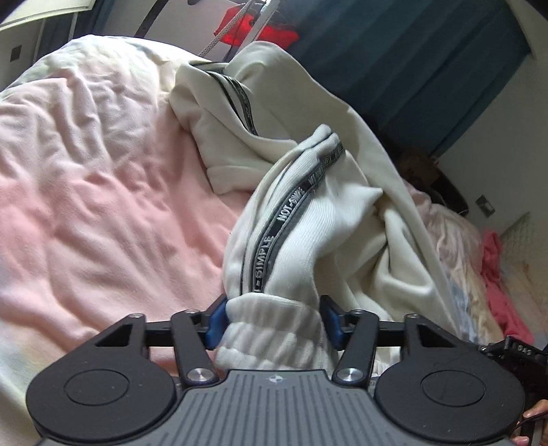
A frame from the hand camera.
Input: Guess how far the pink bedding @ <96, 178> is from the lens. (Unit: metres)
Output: 0.165 metres, roughly.
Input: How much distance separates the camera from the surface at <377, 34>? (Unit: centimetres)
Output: That's 109.9 centimetres.
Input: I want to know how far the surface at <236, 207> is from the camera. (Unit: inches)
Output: The depth is 9.6 inches.
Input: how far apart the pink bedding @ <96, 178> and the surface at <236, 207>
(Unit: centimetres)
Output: About 13.5 centimetres.
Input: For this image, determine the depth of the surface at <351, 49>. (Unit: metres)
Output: That's 1.188 metres.
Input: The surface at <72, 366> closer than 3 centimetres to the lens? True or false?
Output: false
